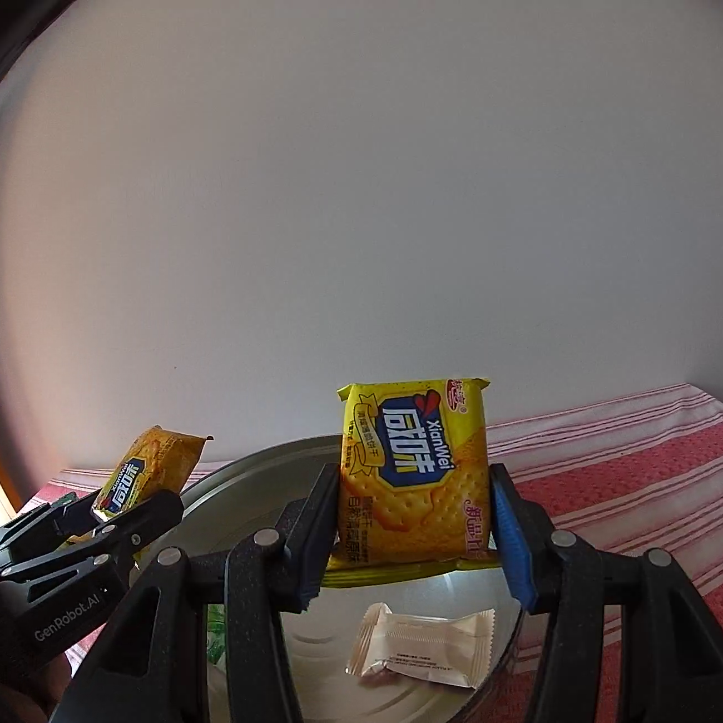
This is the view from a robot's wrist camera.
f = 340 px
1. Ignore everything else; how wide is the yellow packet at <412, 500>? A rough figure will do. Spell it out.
five centimetres
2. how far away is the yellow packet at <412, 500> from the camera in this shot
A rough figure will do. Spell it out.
ten centimetres
